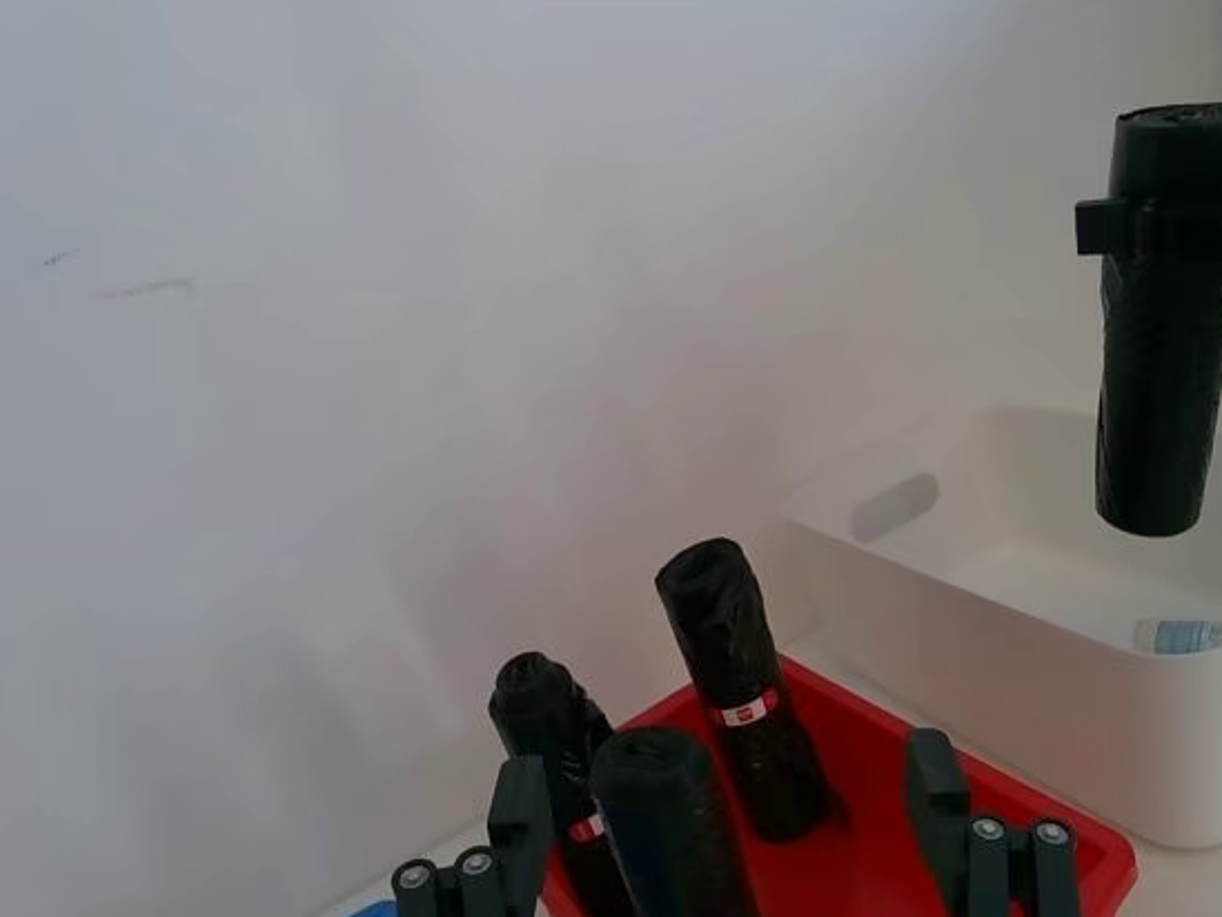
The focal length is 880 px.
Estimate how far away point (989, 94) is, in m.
0.65
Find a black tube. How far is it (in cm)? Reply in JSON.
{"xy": [657, 791], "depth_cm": 27.3}
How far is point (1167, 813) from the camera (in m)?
0.38
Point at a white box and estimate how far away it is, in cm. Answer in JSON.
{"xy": [924, 586], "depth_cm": 45.2}
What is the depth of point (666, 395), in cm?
55.8
